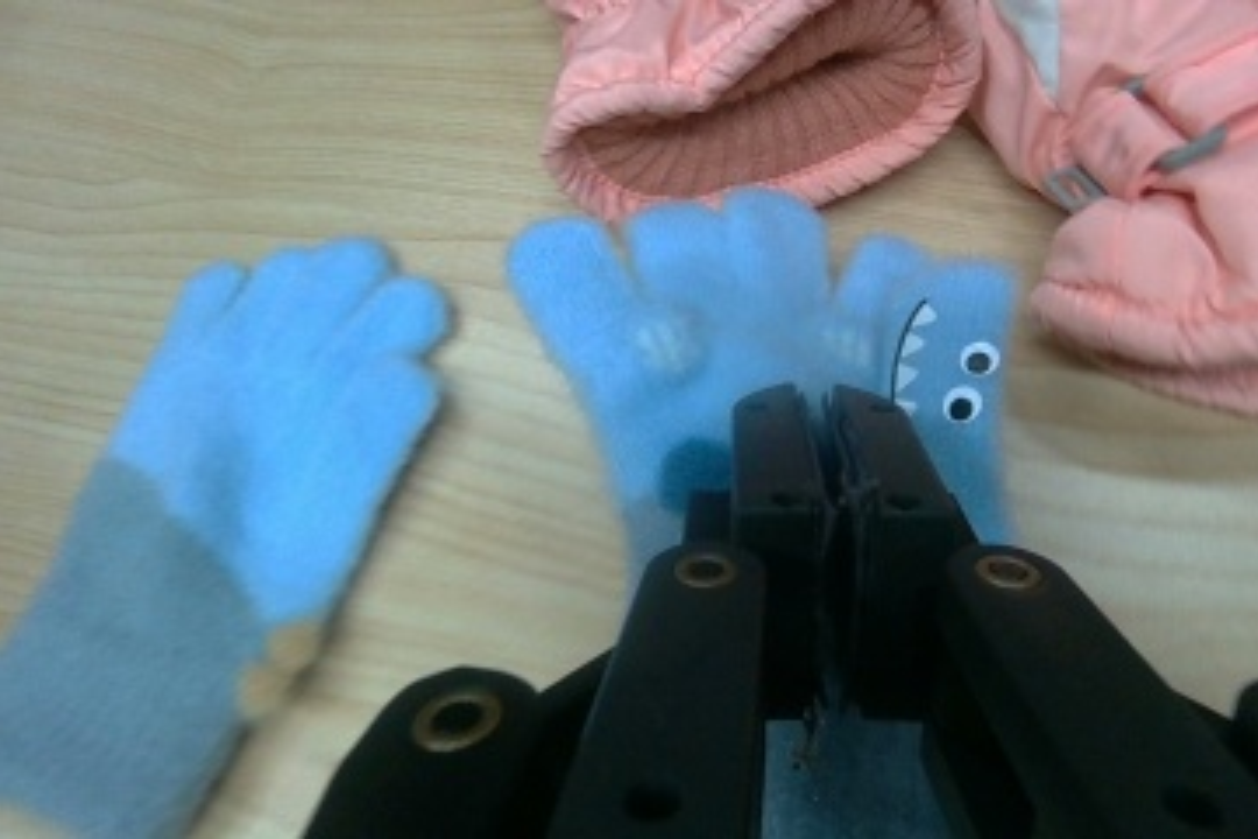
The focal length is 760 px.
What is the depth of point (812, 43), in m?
0.158
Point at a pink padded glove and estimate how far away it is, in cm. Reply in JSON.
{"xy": [791, 96], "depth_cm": 16.9}
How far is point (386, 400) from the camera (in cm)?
16.8
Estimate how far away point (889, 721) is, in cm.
8.1
